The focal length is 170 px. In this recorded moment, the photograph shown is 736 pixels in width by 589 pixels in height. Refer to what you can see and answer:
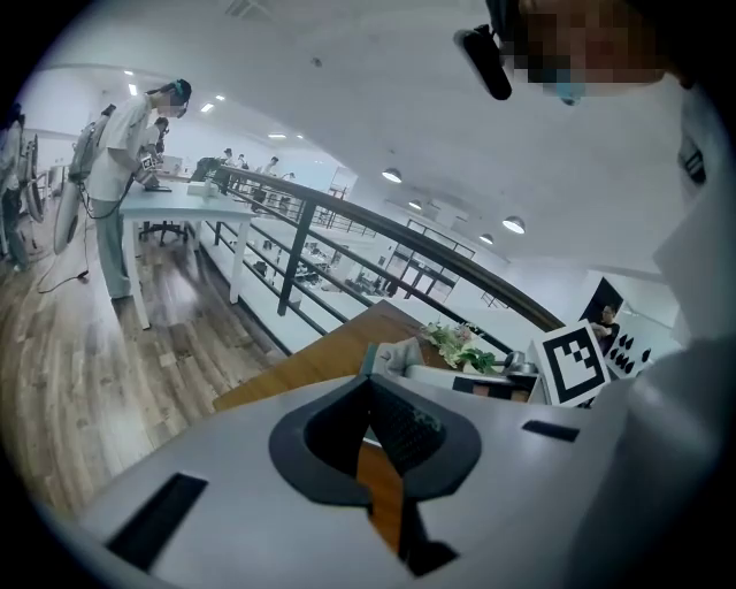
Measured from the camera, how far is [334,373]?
28.5 centimetres

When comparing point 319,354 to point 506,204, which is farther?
point 506,204

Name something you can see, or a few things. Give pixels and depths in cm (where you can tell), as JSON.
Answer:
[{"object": "dark railing", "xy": [346, 213], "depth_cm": 79.4}, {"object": "person", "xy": [121, 162]}]

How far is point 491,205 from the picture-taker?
372.7cm

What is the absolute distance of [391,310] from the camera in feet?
2.007

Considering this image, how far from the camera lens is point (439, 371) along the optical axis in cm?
15.1

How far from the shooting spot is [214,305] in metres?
1.087

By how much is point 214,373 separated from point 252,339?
344 millimetres

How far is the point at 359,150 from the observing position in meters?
3.770

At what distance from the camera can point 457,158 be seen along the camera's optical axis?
3072 millimetres

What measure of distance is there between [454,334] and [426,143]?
4.512 meters

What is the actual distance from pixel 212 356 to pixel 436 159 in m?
5.168

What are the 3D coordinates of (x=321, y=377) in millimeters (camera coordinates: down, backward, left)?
(144, -267, 75)

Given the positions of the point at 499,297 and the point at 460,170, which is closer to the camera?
the point at 499,297

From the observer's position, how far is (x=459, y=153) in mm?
2903

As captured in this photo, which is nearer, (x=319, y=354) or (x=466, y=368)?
(x=319, y=354)

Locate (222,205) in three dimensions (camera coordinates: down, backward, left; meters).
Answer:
(-0.547, -0.849, 0.911)

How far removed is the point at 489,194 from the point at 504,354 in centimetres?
463.0
